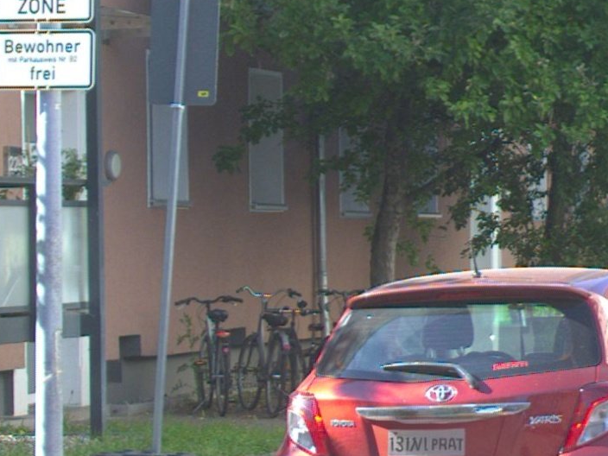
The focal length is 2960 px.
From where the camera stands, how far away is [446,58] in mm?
24772

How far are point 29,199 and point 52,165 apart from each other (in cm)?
393

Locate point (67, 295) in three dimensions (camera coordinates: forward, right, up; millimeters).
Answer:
(20193, -1603, -455)

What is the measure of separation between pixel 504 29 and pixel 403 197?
981 centimetres

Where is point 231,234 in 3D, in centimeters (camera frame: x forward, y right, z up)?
(2865, -69, -6)

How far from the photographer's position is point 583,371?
41.2 ft

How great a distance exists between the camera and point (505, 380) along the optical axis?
12.6 meters

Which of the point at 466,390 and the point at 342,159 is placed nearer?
the point at 466,390

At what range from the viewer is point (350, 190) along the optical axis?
1269 inches

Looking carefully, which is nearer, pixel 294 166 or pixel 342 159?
pixel 342 159

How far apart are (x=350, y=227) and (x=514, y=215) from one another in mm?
3776

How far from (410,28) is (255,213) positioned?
600cm

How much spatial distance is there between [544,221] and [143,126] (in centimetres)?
898

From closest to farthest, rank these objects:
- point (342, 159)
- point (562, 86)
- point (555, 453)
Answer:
point (555, 453) → point (562, 86) → point (342, 159)

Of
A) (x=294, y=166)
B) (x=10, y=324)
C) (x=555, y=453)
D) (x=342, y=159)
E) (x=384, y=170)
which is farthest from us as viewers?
(x=294, y=166)

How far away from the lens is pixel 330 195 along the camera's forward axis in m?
31.7

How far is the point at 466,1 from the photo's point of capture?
82.2 ft

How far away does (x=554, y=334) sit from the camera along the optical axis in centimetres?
1259

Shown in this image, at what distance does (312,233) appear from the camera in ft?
102

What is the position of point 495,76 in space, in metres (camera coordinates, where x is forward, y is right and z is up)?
(28.49, 1.84, 1.45)

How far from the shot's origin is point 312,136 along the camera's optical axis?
2748 cm

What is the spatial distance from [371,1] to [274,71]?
4490 millimetres

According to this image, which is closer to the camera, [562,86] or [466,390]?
[466,390]
